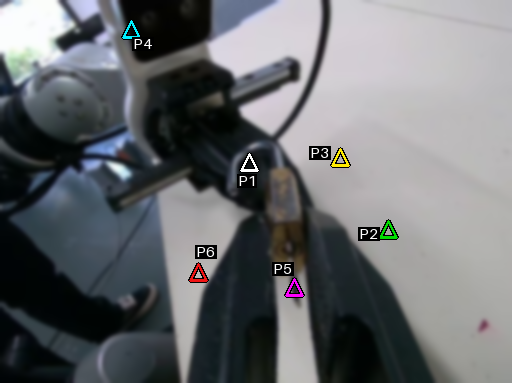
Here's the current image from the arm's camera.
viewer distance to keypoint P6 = 9.7 inches
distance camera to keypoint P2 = 8.0 inches
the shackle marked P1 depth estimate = 5.2 inches
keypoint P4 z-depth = 5.4 inches
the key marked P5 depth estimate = 3.7 inches
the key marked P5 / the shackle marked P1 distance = 2.2 inches
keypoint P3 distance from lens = 10.3 inches
